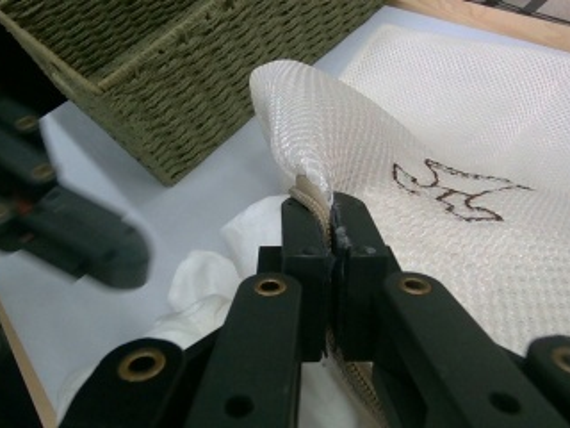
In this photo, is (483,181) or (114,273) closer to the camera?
(114,273)

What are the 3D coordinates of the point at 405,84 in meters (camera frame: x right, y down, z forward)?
(0.112, -0.120, 0.355)

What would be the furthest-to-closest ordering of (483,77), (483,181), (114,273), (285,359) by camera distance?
(483,77)
(483,181)
(114,273)
(285,359)

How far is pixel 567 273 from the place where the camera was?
0.201 m

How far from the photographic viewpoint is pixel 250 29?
0.330m

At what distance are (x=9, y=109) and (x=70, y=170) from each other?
1.017 ft

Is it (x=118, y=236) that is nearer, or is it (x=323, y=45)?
(x=118, y=236)

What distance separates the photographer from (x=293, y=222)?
96mm

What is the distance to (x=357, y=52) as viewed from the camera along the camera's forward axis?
40.3cm

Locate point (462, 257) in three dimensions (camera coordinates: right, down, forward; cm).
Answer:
(9.6, 2.4, 20.7)

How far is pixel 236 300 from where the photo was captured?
69 millimetres

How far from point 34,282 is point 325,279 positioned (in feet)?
1.186

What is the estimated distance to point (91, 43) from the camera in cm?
48.2

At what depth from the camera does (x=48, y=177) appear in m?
0.140

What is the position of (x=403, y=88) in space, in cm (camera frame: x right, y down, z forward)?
(11.0, -11.6, 35.4)

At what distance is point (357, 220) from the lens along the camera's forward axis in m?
0.095

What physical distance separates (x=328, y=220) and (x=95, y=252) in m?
0.083

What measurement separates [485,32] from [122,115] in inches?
13.67

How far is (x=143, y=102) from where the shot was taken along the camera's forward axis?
0.994ft

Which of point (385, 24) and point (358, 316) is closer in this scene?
point (358, 316)

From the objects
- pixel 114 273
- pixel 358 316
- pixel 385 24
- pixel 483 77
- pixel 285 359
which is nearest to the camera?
pixel 285 359

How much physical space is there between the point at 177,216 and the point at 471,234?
0.242 metres

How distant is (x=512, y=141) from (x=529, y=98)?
0.046 meters
